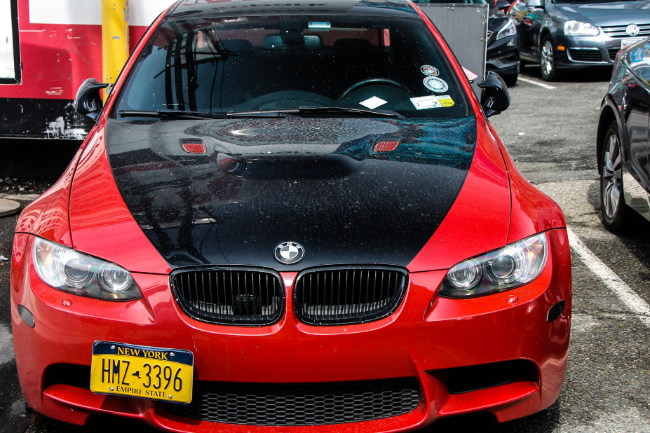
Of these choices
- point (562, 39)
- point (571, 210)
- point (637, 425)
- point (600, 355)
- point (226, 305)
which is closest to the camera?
point (226, 305)

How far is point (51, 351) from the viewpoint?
113 inches

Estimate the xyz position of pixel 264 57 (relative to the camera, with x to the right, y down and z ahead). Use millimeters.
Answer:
(-280, -737, 4254)

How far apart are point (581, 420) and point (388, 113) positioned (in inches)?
59.3

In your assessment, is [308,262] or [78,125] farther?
[78,125]

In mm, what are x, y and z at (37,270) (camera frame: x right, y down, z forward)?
(-937, 177, 2949)

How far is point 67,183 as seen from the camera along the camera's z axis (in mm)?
3382

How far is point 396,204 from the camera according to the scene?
3042 mm

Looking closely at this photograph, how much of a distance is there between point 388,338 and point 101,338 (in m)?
0.87

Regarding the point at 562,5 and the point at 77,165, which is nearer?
the point at 77,165

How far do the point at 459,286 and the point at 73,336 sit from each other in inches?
47.4

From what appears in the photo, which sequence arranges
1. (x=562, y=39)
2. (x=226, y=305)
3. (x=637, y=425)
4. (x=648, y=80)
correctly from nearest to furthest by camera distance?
1. (x=226, y=305)
2. (x=637, y=425)
3. (x=648, y=80)
4. (x=562, y=39)

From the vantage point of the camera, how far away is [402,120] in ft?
12.8

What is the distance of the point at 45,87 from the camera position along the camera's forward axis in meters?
7.06

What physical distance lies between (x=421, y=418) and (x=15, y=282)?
1410 millimetres

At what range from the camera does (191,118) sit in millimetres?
3906

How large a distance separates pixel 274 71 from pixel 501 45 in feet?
29.3

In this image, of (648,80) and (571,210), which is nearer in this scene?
(648,80)

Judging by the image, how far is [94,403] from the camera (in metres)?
2.88

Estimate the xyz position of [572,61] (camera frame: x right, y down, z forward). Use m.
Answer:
(3.40, -2.14, 12.78)

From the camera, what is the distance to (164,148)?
11.6 feet

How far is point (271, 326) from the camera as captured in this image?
2720 mm

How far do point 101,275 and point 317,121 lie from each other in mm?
1348
